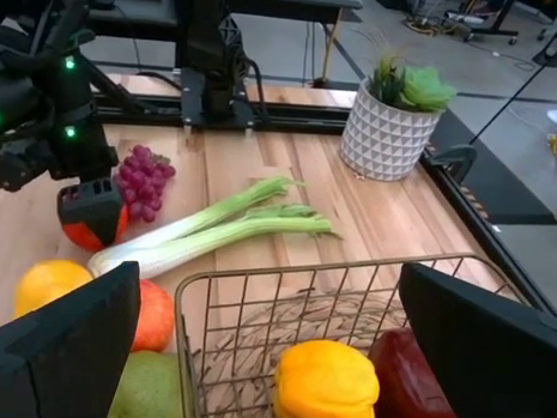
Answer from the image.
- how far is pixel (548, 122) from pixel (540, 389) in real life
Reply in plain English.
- My estimate is 3.57 meters.
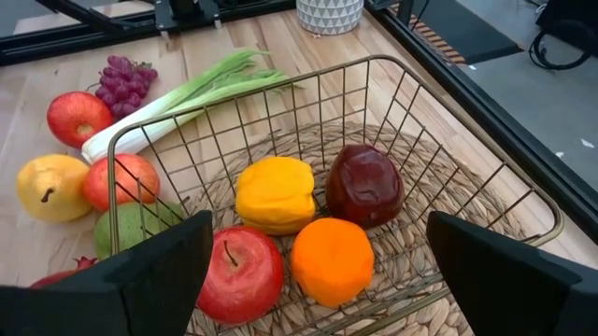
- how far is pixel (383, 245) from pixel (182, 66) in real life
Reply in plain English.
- My estimate is 0.45 meters.
